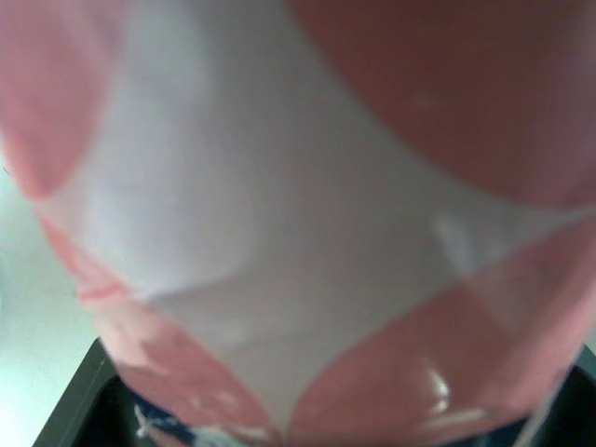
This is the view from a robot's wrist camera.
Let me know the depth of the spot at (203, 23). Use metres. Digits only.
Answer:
0.09
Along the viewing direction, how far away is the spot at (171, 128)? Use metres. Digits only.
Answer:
0.09
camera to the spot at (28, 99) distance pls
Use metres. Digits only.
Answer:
0.10
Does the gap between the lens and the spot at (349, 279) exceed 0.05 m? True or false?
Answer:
True.
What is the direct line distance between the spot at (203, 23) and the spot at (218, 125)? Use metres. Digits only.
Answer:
0.03
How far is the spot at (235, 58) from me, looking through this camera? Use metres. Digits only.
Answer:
0.09
